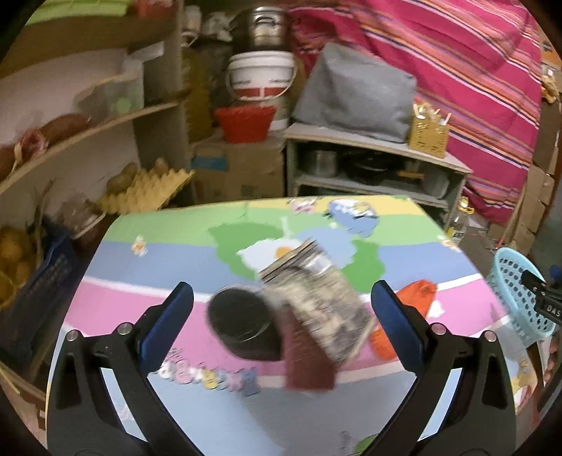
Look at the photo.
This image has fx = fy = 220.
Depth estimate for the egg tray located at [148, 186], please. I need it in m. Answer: 0.631 m
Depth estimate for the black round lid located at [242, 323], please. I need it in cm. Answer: 16.7 cm
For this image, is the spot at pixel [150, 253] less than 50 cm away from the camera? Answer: Yep
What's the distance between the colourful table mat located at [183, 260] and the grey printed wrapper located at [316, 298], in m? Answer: 0.225 m
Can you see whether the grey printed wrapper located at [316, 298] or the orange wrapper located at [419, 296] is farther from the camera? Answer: The orange wrapper
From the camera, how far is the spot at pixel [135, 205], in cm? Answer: 53.6 cm
